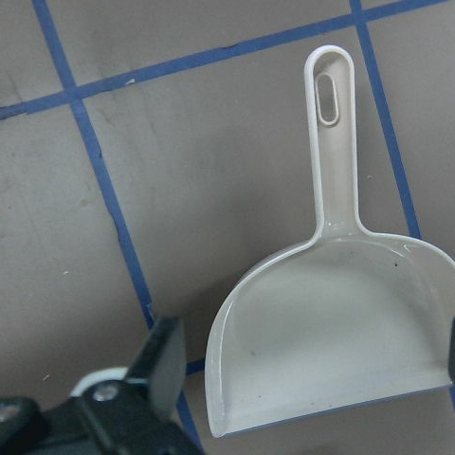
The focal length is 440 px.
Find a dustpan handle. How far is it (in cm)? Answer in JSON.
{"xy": [329, 66], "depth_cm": 37.4}
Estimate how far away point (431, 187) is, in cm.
39.1
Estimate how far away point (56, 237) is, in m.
0.35
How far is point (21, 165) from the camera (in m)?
0.34
